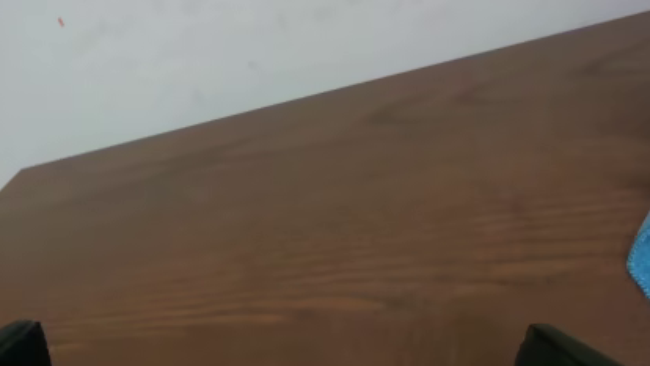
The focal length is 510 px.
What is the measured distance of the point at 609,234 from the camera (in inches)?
12.60

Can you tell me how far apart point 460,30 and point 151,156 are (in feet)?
1.27

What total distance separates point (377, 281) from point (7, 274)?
1.195 ft

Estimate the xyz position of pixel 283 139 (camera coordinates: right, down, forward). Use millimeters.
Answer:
(-46, -47, 543)

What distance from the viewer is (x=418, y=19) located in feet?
1.90

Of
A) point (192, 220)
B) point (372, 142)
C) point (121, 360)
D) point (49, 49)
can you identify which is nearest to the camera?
point (121, 360)

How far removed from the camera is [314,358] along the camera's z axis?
0.30 m

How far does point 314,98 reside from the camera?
614 mm

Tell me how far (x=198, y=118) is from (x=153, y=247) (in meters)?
0.26

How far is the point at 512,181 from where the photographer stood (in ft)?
1.26

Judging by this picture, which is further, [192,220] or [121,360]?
[192,220]

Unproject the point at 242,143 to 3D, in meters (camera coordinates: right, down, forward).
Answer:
(-0.093, -0.044, 0.563)

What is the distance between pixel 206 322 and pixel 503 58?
415 millimetres

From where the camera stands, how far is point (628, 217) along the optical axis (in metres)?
0.33

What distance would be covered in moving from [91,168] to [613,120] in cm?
56.0

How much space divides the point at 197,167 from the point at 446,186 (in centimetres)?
27.4

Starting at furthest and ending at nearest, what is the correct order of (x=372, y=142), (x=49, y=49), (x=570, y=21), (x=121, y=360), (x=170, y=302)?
(x=49, y=49) → (x=570, y=21) → (x=372, y=142) → (x=170, y=302) → (x=121, y=360)

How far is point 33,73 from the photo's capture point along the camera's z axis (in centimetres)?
62.9

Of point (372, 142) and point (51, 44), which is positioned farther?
point (51, 44)

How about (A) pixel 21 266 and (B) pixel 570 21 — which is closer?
(A) pixel 21 266

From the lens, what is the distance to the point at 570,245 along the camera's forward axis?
32.1 centimetres

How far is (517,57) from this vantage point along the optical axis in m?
0.55

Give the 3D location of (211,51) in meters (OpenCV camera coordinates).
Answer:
(-0.139, -0.160, 0.605)
